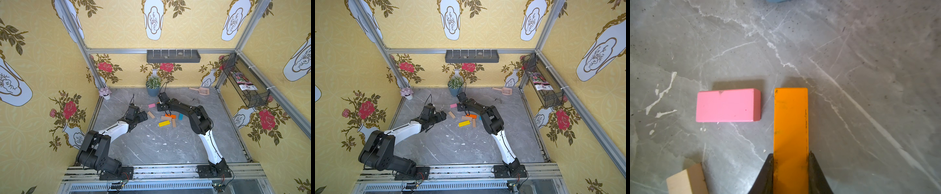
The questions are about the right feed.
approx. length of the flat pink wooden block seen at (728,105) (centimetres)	6.4
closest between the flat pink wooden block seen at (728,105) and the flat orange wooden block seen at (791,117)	flat orange wooden block
